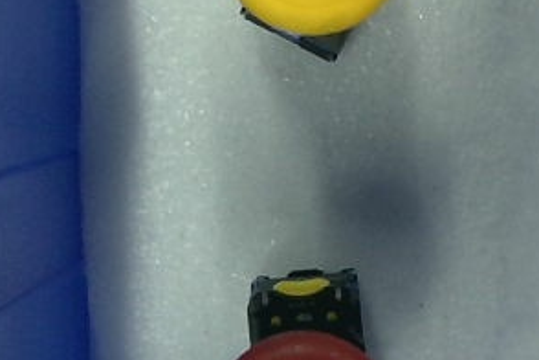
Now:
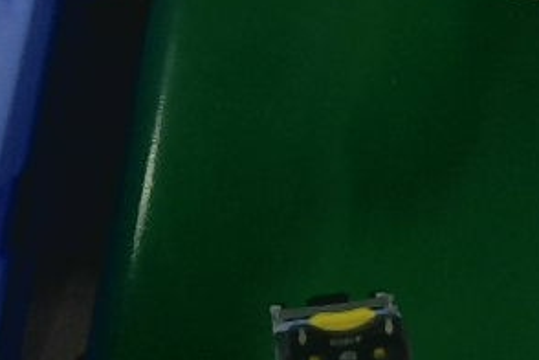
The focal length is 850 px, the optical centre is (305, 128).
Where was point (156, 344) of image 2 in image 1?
out of view
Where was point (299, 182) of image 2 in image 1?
out of view
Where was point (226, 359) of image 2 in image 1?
out of view
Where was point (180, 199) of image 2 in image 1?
out of view
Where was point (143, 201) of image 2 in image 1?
out of view
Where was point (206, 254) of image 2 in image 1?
out of view
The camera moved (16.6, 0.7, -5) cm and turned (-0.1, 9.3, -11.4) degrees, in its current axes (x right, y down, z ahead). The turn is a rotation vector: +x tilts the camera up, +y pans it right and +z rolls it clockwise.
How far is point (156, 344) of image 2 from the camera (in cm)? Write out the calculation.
In image 1: out of view, so can't triangulate
Depth ~ 28.0 cm
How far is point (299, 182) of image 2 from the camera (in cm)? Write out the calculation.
In image 1: out of view, so can't triangulate
Depth ~ 28.4 cm
